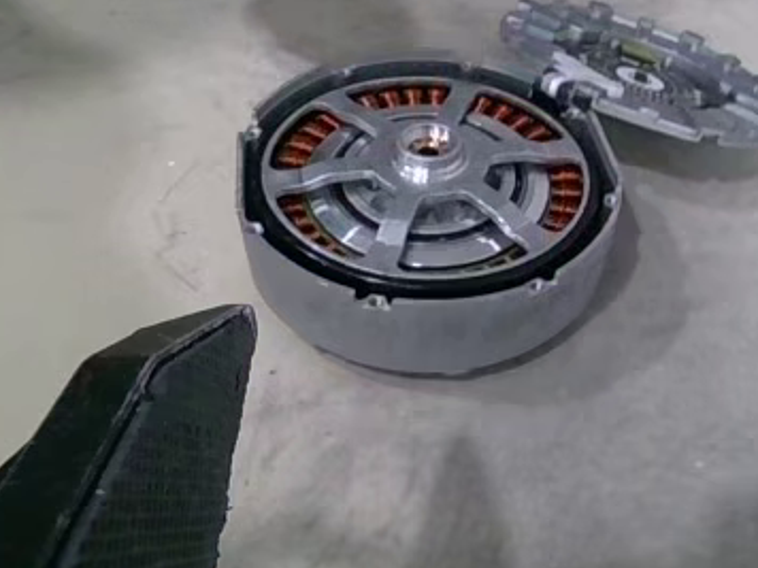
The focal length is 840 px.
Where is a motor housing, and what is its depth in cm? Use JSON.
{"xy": [360, 318], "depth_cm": 18.1}
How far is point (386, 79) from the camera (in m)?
0.236
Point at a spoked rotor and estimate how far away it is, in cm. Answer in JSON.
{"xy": [433, 179], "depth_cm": 20.7}
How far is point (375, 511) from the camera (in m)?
0.173
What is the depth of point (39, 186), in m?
0.240
